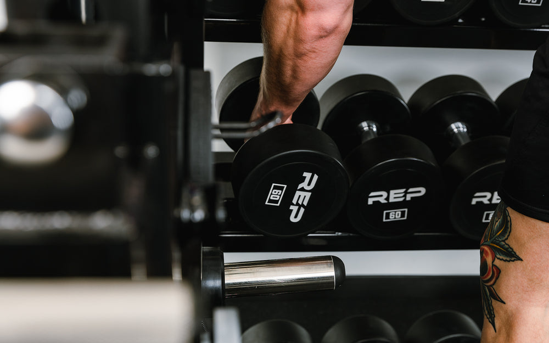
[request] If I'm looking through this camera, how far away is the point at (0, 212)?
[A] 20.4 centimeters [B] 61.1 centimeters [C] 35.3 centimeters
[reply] [B]
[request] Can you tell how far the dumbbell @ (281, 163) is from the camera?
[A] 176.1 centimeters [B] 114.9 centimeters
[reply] [B]
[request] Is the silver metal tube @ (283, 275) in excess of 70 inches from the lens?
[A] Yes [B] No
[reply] [B]
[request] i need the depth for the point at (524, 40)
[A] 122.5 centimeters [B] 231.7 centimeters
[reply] [A]
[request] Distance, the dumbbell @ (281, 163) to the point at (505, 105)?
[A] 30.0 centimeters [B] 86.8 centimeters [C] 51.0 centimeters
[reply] [C]
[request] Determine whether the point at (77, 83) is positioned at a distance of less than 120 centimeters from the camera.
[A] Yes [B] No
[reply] [A]
